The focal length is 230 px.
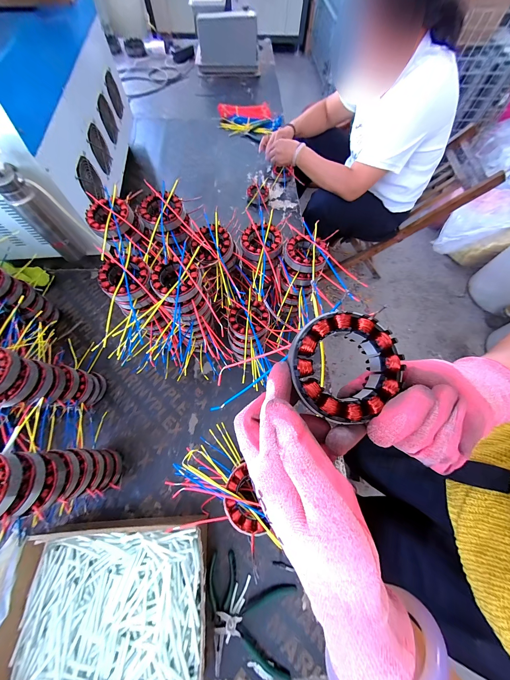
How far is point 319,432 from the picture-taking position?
0.179 meters

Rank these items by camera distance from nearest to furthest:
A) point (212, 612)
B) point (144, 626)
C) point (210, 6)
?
point (144, 626), point (212, 612), point (210, 6)

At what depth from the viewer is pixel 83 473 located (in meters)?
0.425

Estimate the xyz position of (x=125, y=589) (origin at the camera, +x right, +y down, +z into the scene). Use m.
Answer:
(-0.222, 0.428, 0.400)

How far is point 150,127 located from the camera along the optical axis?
1.098 m

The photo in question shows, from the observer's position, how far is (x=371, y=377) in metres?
0.193

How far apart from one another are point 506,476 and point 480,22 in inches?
72.08

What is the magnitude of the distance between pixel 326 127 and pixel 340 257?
0.675m

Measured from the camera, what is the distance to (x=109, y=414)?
588 mm

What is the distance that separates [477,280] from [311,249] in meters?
1.350

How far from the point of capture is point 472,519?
0.308 metres

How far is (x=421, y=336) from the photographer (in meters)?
1.273

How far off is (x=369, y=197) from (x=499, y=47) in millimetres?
1098

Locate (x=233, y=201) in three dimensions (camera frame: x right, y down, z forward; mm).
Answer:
(-85, -554, 930)

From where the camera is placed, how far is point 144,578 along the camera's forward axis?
15.91 inches

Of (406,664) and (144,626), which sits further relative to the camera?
(144,626)

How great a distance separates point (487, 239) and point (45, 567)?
206.1 cm

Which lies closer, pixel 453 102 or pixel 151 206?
pixel 151 206

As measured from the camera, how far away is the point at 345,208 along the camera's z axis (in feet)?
2.933

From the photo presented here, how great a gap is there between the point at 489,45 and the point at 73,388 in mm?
2192

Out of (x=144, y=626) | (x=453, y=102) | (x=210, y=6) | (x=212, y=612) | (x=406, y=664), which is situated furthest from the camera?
(x=210, y=6)

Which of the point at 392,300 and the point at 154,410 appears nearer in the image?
the point at 154,410

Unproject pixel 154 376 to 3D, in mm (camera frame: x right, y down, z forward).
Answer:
(-271, 99, 626)
